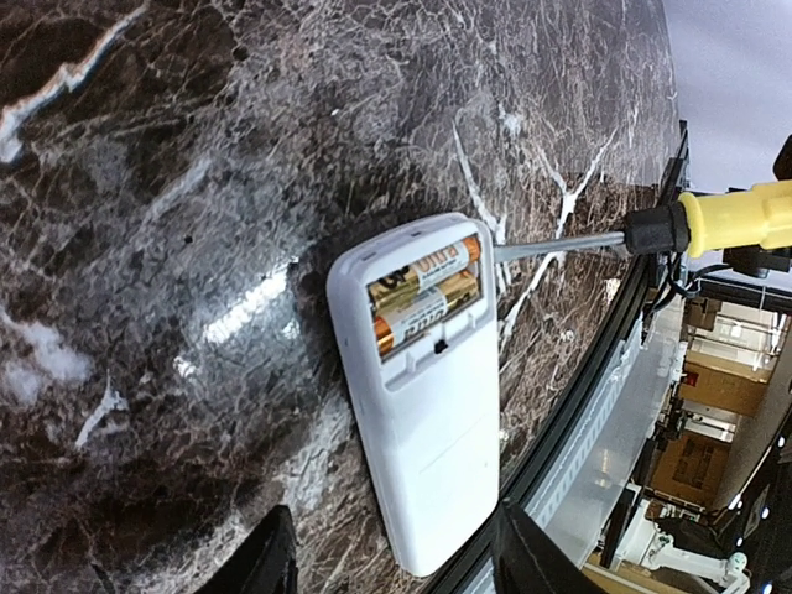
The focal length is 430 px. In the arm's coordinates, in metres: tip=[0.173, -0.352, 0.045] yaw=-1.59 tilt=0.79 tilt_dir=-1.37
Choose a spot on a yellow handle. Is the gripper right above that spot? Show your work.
Yellow handle: pixel (735, 219)
Spot straight below the gripper: (315, 466)
Offset right in the picture ~ 0.080 m
Offset up in the picture ~ 0.073 m
Picture right, in the arm's axes = (cos(yaw), sin(yaw)) = (cos(-1.59), sin(-1.59)) = (-0.019, -1.000)
Picture up, in the arm's axes = (-sin(yaw), cos(yaw)) = (1.000, -0.019)
Move = offset right * picture right + offset up * picture up = 0.080 * (-0.019, -1.000) + 0.073 * (1.000, -0.019) = (0.071, -0.081) m
New position = tip + move = (0.173, -0.352) + (0.071, -0.081) = (0.244, -0.433) m
Distance to move = sqrt(0.071**2 + (-0.081)**2) = 0.108 m
Lined up (within 0.02 m)? 0.108 >= 0.02, so no
